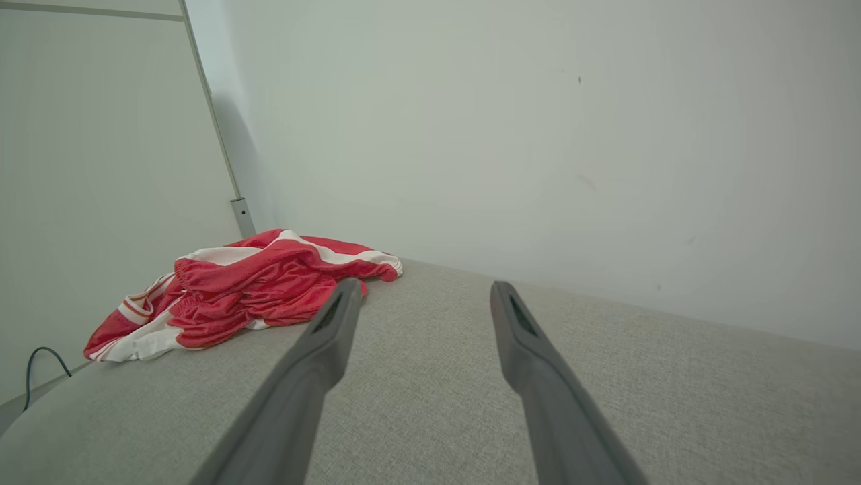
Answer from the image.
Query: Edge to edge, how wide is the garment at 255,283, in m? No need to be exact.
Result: Best guess: 0.10 m.
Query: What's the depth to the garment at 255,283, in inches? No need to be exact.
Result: It's about 14 in away.
